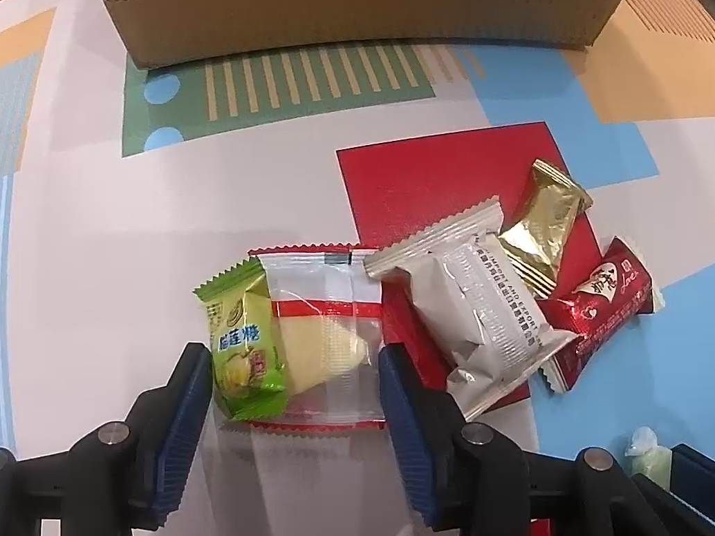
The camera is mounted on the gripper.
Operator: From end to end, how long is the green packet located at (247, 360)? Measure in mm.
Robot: 44mm
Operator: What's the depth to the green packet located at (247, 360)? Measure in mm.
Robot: 109mm
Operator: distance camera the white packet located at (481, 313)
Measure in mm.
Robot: 106mm
